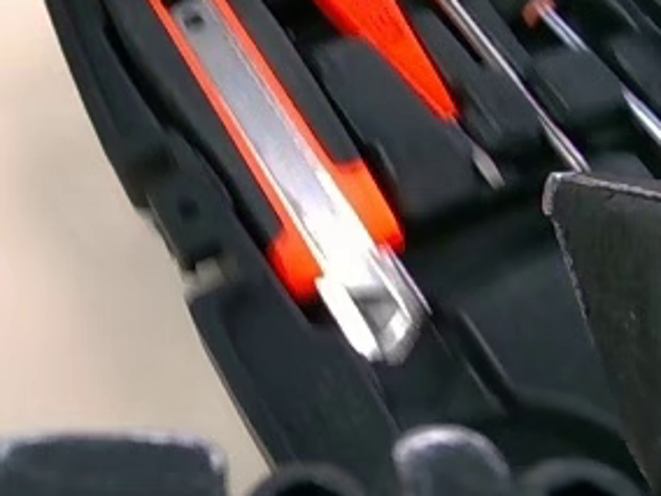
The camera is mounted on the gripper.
Depth reading at pixel <345, 215>?

about 20.3 cm

How far from the camera would you say pixel <613, 159> is?

about 22.2 cm

depth from camera for pixel <240, 280>

about 18.7 cm

distance camera pixel <622, 275>

about 9.5 cm

Is pixel <657, 133> more in the foreground than pixel <559, 476>?

no

Tell me if pixel <282, 376> is beyond 9 cm from the camera.

yes

